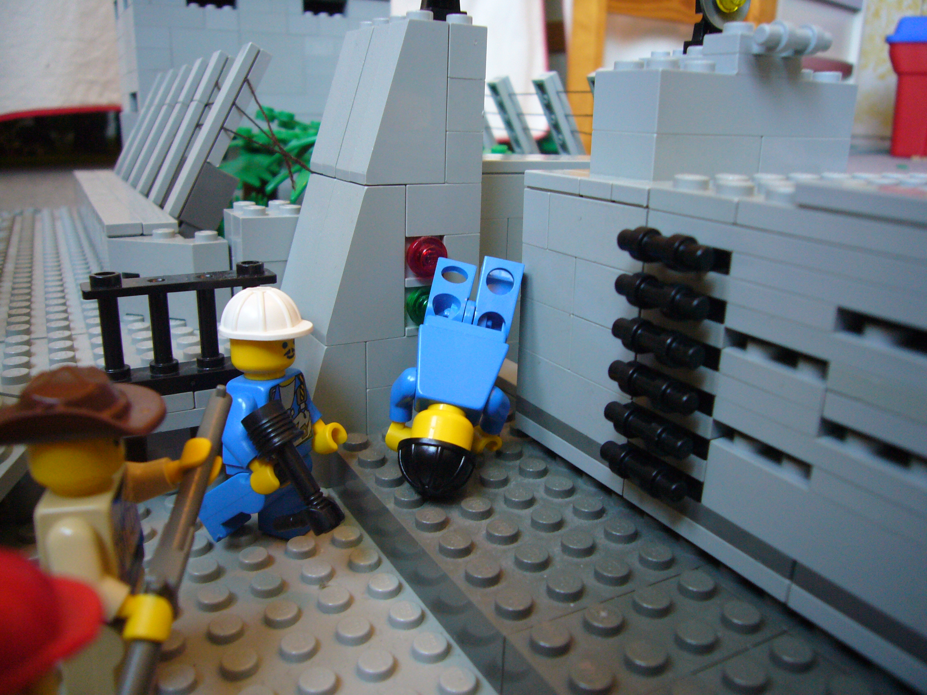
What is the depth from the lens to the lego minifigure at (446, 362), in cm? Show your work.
Edge pixels: (466, 263), (437, 497)
Actual size across the view ≈ 4.2 cm
Size in pixels = √((466 − 437)² + (497 − 263)²) = 236 px
Focal length ≈ 750 px
Depth = focal length × actual size ÷ size in pixels = 750 × 4.2 ÷ 236 = 13.3 cm
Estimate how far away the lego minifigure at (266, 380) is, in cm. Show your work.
Edge pixels: (287, 294), (264, 531)
Actual size across the view ≈ 3.9 cm
Size in pixels = √((287 − 264)² + (531 − 294)²) = 238 px
Depth = focal length × actual size ÷ size in pixels = 750 × 3.9 ÷ 238 = 12.3 cm
